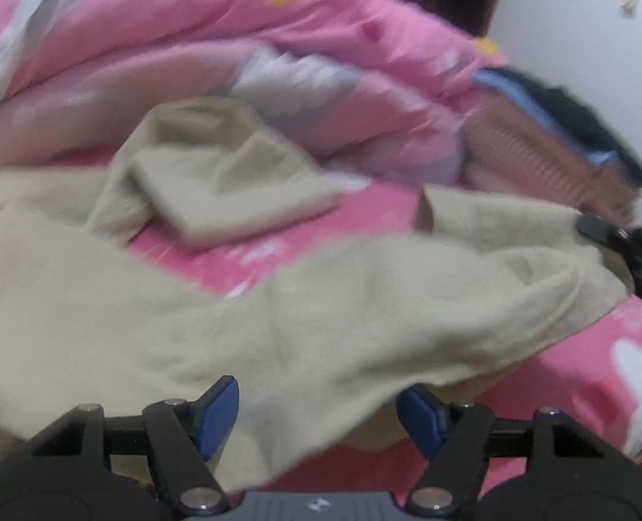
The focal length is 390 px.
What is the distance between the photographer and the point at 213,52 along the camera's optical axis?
412 millimetres

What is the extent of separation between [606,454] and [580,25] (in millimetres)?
1960

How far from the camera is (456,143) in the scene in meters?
0.592

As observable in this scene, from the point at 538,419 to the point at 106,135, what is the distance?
1.682 ft

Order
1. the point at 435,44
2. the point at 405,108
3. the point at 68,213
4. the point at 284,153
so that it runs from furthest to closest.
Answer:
the point at 435,44 > the point at 405,108 > the point at 284,153 > the point at 68,213

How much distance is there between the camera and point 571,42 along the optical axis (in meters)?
1.299

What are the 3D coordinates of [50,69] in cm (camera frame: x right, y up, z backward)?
(-30.7, 22.9, -33.0)

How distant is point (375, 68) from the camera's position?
20.67 inches

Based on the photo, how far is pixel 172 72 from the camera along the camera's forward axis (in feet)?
1.316

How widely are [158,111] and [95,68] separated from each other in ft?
0.328

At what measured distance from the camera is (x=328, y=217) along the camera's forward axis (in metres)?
0.415

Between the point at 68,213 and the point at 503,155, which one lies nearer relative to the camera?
the point at 68,213

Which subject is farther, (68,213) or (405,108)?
(405,108)

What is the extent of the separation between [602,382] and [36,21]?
0.696m

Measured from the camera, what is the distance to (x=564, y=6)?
1283mm

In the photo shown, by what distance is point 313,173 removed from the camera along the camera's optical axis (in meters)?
0.442

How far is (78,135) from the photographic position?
39.4 centimetres

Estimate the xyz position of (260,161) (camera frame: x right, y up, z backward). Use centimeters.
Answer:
(-6.6, 10.9, -41.4)

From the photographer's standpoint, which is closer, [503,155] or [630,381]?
[630,381]

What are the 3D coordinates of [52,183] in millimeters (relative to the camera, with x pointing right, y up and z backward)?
(-273, 85, -326)

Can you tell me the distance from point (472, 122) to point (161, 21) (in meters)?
0.526

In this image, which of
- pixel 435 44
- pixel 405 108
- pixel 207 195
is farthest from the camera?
pixel 435 44

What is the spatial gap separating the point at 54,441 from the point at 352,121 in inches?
20.03
